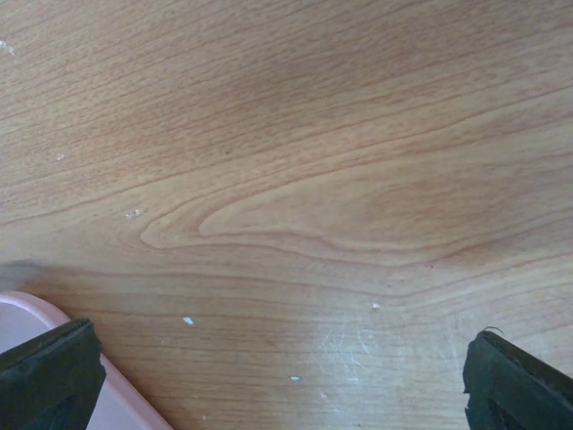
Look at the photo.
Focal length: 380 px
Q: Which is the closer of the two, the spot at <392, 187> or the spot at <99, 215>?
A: the spot at <392, 187>
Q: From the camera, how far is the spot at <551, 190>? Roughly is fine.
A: 11 centimetres
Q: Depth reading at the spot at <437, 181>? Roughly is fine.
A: 12 centimetres
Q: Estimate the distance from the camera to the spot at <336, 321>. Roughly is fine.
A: 14 centimetres
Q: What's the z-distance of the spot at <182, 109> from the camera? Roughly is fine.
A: 13 centimetres
